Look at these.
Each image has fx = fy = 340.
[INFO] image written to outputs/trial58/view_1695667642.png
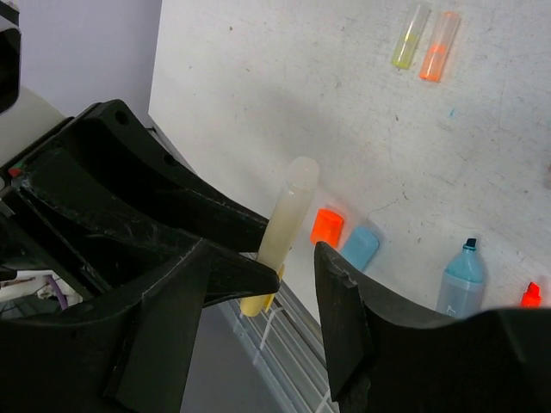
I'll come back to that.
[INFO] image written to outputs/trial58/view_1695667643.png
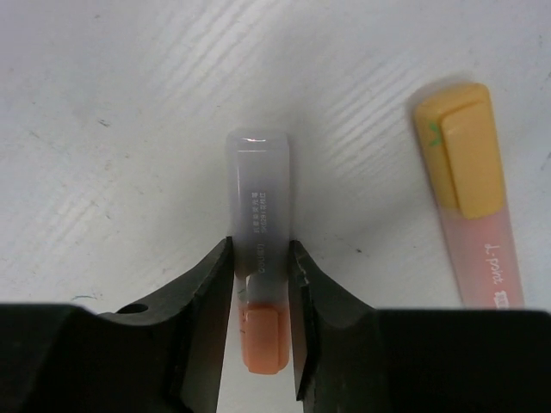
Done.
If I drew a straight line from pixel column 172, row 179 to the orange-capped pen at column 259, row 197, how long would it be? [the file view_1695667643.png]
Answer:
3.7 cm
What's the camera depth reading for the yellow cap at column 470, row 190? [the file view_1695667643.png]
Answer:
11.7 cm
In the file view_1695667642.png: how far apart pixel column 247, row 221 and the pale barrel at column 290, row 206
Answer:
4.1 cm
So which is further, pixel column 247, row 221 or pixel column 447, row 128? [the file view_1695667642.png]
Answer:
pixel column 447, row 128
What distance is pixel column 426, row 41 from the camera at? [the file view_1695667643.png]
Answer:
11.2 cm
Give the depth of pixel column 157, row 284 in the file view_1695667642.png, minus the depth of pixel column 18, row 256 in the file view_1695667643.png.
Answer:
-6.4 cm
